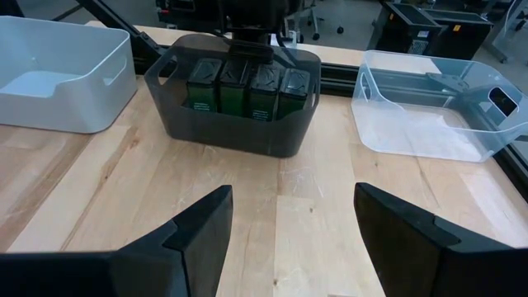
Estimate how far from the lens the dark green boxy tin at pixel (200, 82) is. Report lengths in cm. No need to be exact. 28 cm
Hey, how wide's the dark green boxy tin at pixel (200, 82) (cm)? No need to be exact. 3 cm
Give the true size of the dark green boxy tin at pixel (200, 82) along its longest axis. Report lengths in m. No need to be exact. 0.06 m
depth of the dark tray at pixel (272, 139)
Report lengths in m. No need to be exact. 0.31 m
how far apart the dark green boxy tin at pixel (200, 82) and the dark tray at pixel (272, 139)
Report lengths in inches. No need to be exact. 4 in
